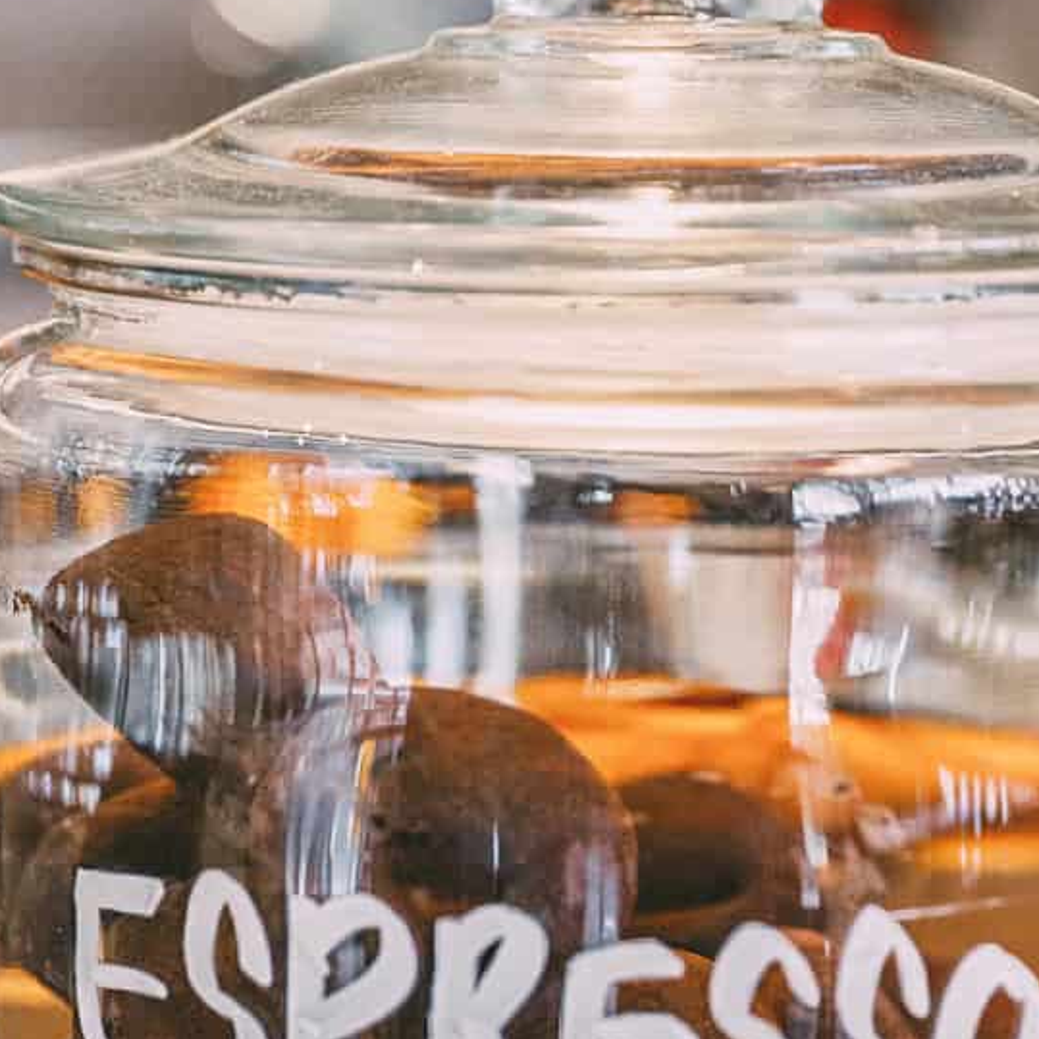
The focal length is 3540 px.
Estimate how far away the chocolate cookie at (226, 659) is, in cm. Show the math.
Edge pixels: (80, 700), (313, 575)
Real size ≈ 4.3 cm
Size in pixels = √((313 - 80)² + (700 - 575)²) = 264 px
Depth = focal length · real size / size in pixels = 3540 · 4.3 / 264 = 57.7 cm
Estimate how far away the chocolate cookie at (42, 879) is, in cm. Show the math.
Edge pixels: (62, 751), (62, 996)
Real size ≈ 4.0 cm
Size in pixels = 996 - 751 = 245 px
Depth = focal length · real size / size in pixels = 3540 · 4.0 / 245 = 57.8 cm
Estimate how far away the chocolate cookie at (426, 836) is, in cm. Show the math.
Edge pixels: (225, 770), (636, 861)
Real size ≈ 6.5 cm
Size in pixels = √((636 - 225)² + (861 - 770)²) = 421 px
Depth = focal length · real size / size in pixels = 3540 · 6.5 / 421 = 54.7 cm
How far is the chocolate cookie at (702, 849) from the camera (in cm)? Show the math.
Edge pixels: (700, 773), (700, 947)
Real size ≈ 2.7 cm
Size in pixels = 947 - 773 = 174 px
Depth = focal length · real size / size in pixels = 3540 · 2.7 / 174 = 54.9 cm
